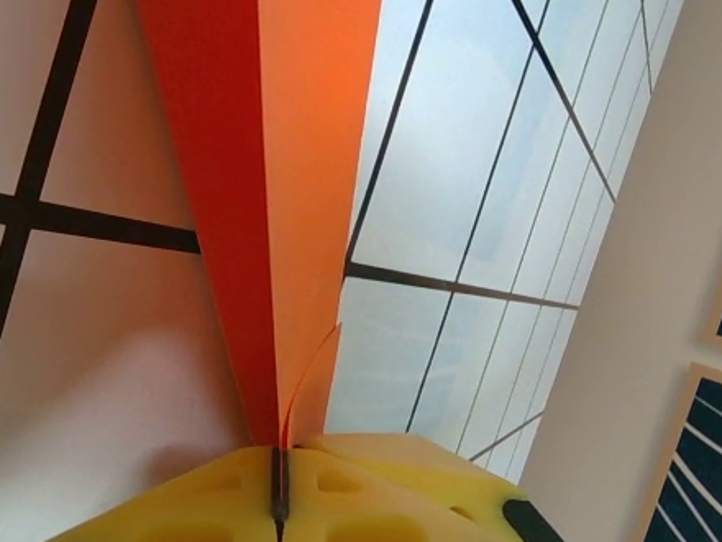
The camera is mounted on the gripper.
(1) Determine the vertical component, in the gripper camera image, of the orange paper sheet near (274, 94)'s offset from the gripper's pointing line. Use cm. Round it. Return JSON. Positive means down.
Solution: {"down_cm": -5}
